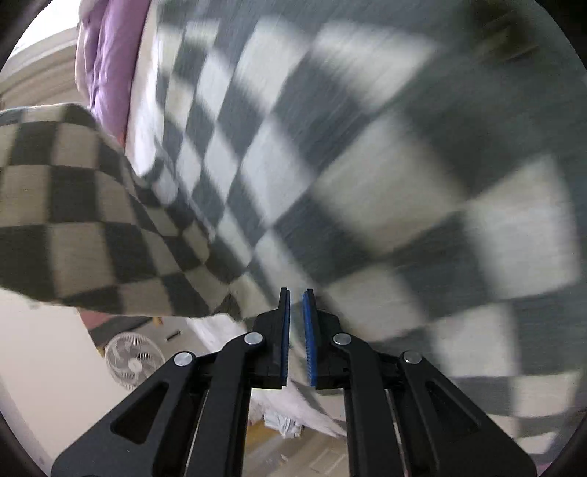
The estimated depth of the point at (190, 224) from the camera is 0.25 meters.
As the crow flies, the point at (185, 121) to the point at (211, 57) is 0.08 meters.
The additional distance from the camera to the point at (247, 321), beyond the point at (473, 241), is 0.17 meters.
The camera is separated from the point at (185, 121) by 0.19 meters.
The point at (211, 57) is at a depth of 0.13 meters.
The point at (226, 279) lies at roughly 0.24 meters from the camera.
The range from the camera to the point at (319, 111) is 0.10 meters.
